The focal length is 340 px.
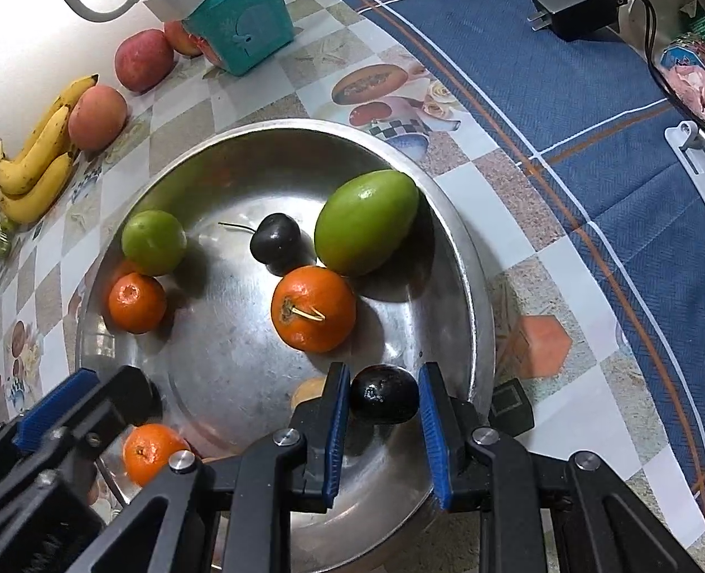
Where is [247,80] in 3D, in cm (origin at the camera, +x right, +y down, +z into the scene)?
(-9.2, -17.3, 24.3)

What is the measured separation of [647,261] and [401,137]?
0.515 feet

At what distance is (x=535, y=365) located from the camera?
134 mm

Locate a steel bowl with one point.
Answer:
[454,236]

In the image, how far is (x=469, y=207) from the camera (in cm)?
16.2

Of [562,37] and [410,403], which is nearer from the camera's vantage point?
[410,403]

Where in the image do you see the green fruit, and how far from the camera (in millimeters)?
[154,242], 160 millimeters

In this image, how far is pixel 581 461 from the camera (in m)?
0.060

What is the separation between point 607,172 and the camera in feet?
0.492

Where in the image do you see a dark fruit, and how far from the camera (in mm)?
[385,394], 116 mm

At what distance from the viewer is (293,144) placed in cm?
17.0

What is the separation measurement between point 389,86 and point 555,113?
11.1 cm

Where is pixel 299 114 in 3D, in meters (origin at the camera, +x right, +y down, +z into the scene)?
(-0.038, -0.116, 0.210)

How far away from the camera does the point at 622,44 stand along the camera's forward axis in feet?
0.575

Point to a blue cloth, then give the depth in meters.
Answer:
(577, 86), 0.171 meters

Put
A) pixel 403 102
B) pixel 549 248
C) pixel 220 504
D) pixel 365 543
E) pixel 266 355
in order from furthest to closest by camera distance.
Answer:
pixel 403 102 → pixel 266 355 → pixel 549 248 → pixel 365 543 → pixel 220 504

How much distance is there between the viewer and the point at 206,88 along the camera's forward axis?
0.837ft

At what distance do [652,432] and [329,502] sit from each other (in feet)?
0.516

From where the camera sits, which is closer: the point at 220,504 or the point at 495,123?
the point at 220,504

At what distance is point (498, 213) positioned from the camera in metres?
0.158

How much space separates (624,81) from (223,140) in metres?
0.293

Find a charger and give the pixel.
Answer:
(577, 5)
